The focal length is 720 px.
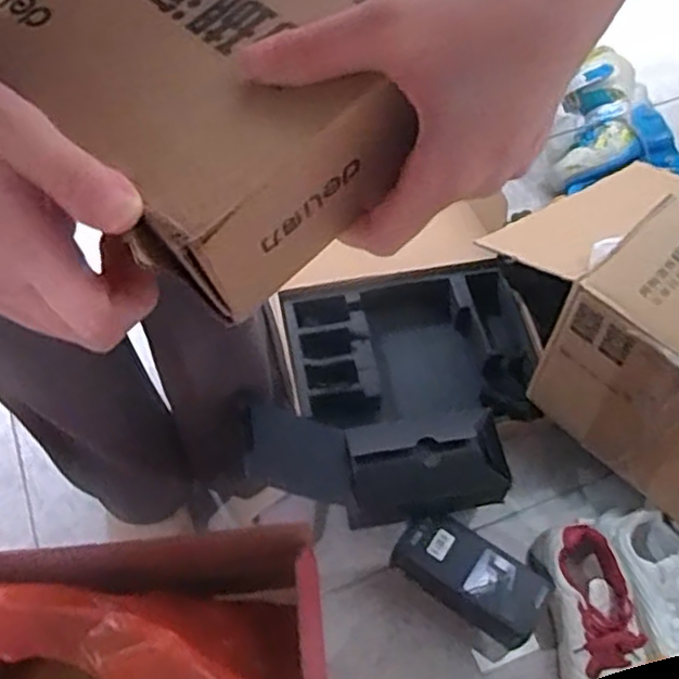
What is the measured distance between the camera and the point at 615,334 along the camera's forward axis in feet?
2.61

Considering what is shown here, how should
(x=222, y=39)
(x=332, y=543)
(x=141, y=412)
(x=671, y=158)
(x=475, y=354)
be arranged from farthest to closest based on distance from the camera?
(x=671, y=158) > (x=475, y=354) > (x=332, y=543) > (x=141, y=412) > (x=222, y=39)

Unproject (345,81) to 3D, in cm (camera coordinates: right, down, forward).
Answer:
(0.2, -8.3, 23.2)

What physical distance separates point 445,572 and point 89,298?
69.2cm

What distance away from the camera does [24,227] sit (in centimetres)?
22.9

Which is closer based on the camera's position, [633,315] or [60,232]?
[60,232]

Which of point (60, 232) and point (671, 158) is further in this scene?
point (671, 158)

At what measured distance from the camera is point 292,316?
103.7 cm

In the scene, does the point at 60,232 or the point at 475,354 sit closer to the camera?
the point at 60,232

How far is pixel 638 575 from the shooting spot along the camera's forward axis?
86.1 cm

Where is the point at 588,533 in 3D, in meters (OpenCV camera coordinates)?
(0.300, 0.233, 0.870)

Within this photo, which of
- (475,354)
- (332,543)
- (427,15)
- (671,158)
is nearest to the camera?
(427,15)

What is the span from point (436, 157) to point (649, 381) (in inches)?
25.03

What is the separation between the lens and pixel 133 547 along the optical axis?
27.89 inches

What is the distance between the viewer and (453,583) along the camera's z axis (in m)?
0.83

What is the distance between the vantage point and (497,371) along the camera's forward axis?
104.0 centimetres

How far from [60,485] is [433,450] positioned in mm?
516

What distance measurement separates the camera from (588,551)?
0.89 metres

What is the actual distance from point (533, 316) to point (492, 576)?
14.65 inches

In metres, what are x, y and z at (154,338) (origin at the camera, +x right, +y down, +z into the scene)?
(-0.180, -0.001, 0.704)

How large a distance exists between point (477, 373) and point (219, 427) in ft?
1.48

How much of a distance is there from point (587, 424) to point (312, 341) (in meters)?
0.38

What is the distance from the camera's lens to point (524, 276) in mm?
1010
